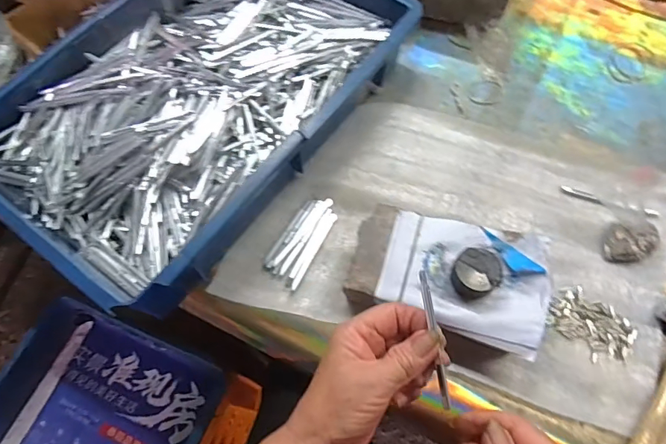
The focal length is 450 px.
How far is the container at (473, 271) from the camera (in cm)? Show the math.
Endpoints: (476, 246), (476, 300)
Physical size: about 4.6 cm
Size in the image = 300 - 246 = 54 px
Depth = focal length * physical size / size in the image = 450 * 4.6 / 54 = 38.3 cm
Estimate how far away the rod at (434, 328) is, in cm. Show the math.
Endpoints: (422, 270), (448, 409)
Physical size: about 9.2 cm
Size in the image = sqrt((448 - 422)^2 + (409 - 270)^2) = 141 px
Depth = focal length * physical size / size in the image = 450 * 9.2 / 141 = 29.4 cm
